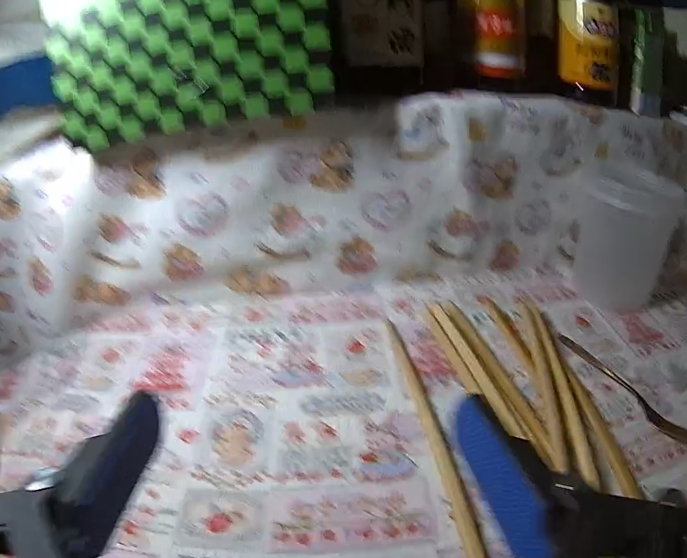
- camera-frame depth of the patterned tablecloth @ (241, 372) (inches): 9.7
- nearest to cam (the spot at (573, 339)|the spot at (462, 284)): spot at (573, 339)
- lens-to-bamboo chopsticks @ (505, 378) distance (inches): 8.8
